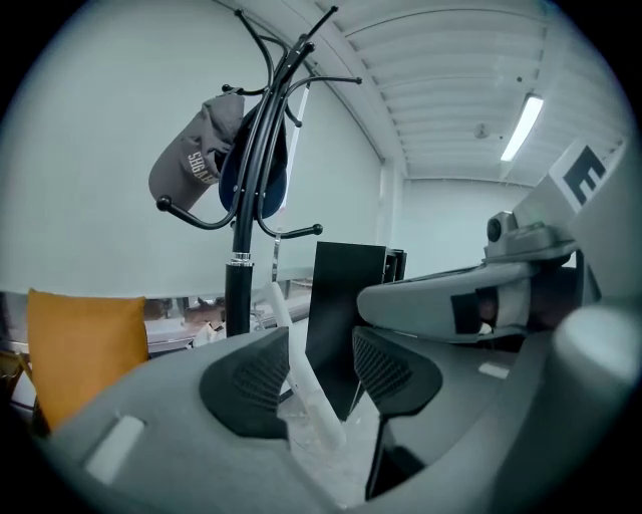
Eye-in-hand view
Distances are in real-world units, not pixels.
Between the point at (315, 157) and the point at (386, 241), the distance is one hundred sixty-seven centimetres.
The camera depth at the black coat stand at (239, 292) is twenty-five centimetres.
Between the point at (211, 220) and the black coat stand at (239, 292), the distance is forty-nine centimetres.
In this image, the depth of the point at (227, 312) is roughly twenty-five centimetres.
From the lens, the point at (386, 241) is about two hundred twenty-one centimetres away.
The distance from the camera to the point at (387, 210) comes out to two hundred twenty-two centimetres.
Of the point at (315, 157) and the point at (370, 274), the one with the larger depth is the point at (315, 157).
